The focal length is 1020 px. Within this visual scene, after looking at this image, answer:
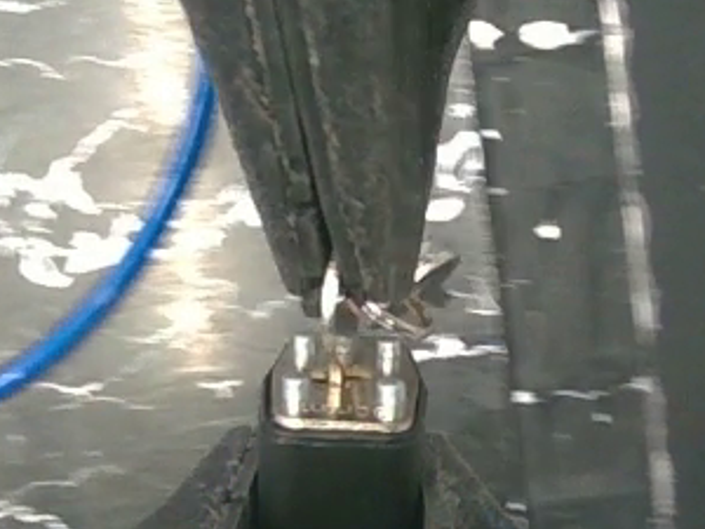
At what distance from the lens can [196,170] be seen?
0.48 m

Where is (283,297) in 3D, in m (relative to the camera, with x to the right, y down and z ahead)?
(-0.032, 0.016, 0.476)

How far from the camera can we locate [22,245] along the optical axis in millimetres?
480

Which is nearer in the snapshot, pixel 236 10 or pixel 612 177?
pixel 236 10

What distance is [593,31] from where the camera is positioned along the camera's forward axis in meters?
0.48

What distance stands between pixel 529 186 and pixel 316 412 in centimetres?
38.2

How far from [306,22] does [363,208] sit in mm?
21

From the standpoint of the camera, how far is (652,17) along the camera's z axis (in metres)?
0.47

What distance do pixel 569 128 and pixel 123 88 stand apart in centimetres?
20.9

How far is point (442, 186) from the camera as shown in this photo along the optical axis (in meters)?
0.48

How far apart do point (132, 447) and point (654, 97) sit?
0.29 m

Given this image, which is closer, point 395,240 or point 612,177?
point 395,240

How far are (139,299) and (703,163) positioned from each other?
269 millimetres

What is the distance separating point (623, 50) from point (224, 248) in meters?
0.21

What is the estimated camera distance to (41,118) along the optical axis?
0.48m

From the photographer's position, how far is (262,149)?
4.01 inches

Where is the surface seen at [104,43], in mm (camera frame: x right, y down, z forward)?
(-116, -103, 482)

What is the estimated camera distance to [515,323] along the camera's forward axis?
1.552 ft

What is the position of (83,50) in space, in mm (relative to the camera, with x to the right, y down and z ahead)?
(-126, -100, 482)

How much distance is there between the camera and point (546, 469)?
47.0 cm
